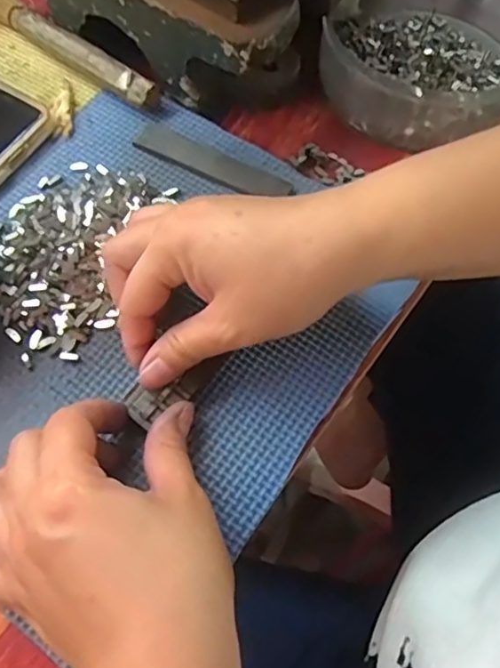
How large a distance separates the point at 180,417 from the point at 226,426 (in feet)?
0.085

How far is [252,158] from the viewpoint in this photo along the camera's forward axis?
14.48 inches

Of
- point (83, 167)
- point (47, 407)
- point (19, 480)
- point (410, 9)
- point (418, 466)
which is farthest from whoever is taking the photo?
point (418, 466)

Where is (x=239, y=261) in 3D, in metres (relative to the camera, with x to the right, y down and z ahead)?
(-0.004, -0.028, 0.241)

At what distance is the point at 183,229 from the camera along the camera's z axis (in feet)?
0.817

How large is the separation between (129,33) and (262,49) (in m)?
0.094

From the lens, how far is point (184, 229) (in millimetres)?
249

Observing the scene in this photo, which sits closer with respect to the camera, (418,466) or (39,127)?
(39,127)

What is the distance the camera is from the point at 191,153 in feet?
1.204

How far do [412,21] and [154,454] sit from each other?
0.356 meters

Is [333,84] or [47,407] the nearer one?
[47,407]

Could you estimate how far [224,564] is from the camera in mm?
224

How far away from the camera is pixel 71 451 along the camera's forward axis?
22.7 centimetres

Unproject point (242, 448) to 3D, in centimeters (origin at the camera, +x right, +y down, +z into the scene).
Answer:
(-0.4, 5.4, 28.6)

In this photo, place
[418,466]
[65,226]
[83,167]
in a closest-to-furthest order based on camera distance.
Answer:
[65,226], [83,167], [418,466]

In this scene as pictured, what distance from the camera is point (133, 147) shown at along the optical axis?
0.367 m

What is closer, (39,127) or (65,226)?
(65,226)

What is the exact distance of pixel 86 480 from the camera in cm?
21.7

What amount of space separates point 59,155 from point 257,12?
0.140 m

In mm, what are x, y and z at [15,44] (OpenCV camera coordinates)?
(-159, -195, 408)

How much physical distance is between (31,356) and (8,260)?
2.28 inches

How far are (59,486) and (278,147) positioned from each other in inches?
10.11

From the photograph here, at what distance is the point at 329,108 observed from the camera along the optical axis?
15.50 inches
